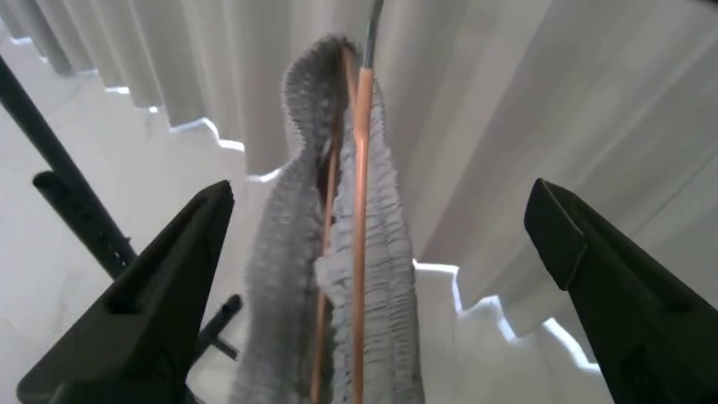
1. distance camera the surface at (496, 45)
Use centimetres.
69.1cm from the camera.
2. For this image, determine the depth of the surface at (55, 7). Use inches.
Around 49.6in.
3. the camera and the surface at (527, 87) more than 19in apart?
yes
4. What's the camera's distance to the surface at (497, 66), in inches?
Depth: 28.1in.
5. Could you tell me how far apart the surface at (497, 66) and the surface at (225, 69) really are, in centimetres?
It comes to 76.4cm.
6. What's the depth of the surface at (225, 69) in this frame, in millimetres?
1112mm or so.
